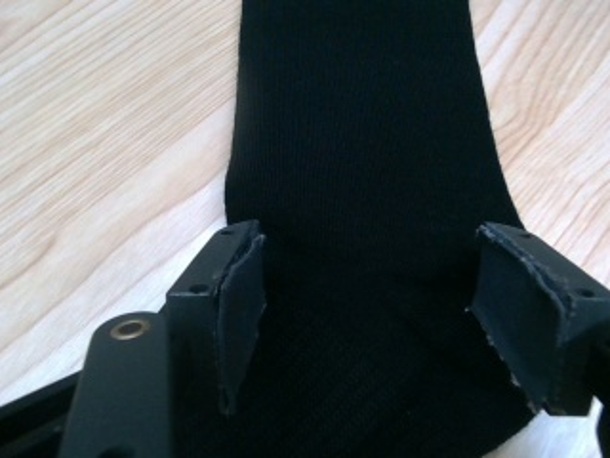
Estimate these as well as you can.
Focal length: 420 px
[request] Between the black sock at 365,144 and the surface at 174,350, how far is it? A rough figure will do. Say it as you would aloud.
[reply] Seventy-six millimetres
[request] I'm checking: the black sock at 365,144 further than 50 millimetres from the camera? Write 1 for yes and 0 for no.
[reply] 1
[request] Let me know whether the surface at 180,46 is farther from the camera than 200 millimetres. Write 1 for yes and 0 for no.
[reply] 0
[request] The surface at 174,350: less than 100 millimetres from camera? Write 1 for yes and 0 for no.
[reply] 1
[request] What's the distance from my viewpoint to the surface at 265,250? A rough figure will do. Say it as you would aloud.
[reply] One hundred two millimetres
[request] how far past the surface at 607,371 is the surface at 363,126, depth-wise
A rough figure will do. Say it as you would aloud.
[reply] Fifty-nine millimetres
